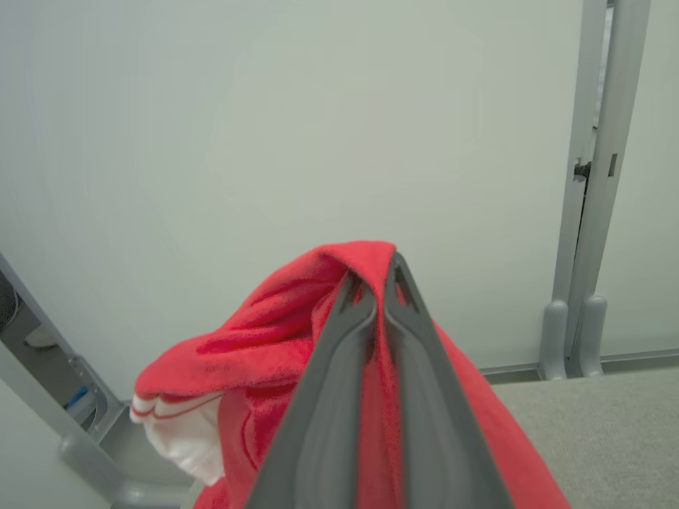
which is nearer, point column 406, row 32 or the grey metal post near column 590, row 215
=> point column 406, row 32
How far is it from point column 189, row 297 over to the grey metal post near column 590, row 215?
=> 27.0 inches
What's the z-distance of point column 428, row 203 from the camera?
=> 20.2 inches
